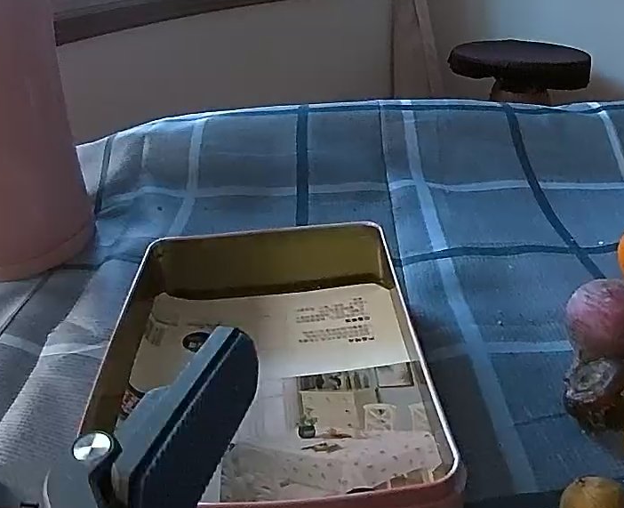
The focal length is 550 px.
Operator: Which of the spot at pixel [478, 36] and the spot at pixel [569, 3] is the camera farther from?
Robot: the spot at pixel [478, 36]
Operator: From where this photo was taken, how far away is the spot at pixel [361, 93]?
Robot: around 236 centimetres
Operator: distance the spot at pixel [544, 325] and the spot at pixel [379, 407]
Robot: around 12 centimetres
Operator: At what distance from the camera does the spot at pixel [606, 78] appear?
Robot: around 225 centimetres
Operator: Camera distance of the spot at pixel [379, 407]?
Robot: around 27 centimetres
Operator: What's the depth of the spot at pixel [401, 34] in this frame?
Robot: around 244 centimetres
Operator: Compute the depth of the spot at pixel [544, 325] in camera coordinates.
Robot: around 30 centimetres
